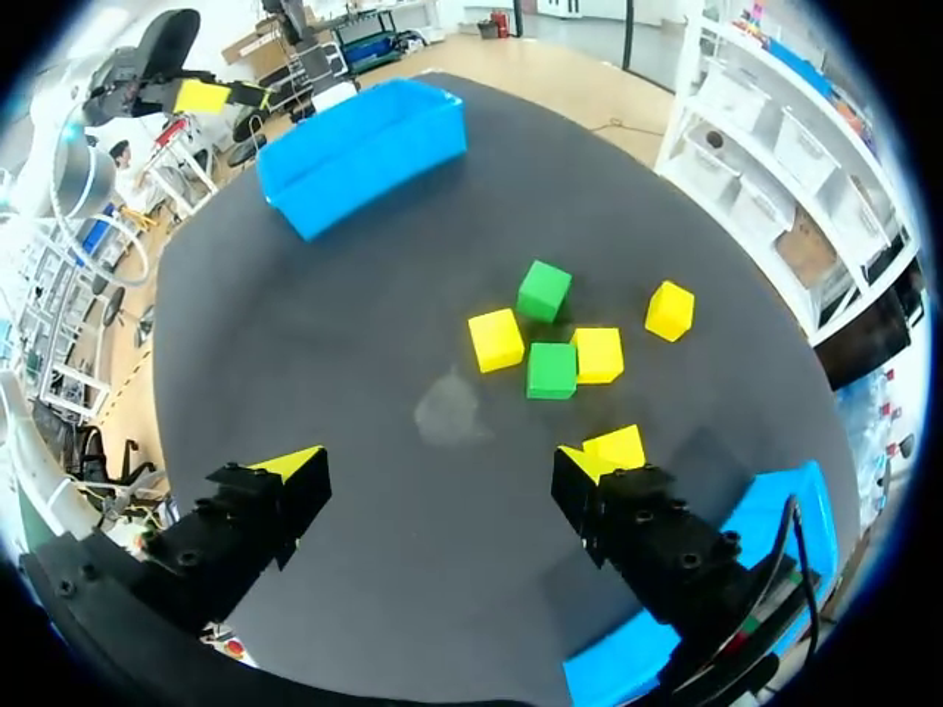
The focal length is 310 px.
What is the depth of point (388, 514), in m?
0.192
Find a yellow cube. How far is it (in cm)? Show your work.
Location: (495, 335)
Edge pixels: (473, 346), (519, 334)
Span in pixels = sqrt((519 - 473)^2 + (346 - 334)^2) = 48 px
Real span: about 3.0 cm
Distance from the camera = focal length * real span / span in pixels = 310 * 3.0 / 48 = 19.4 cm
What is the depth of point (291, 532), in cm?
7.0
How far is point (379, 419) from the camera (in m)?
0.219
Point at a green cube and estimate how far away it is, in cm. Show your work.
Location: (545, 287)
Edge pixels: (530, 316), (555, 267)
Span in pixels = sqrt((555 - 530)^2 + (316 - 267)^2) = 55 px
Real span: about 4.0 cm
Distance from the camera = focal length * real span / span in pixels = 310 * 4.0 / 55 = 22.5 cm
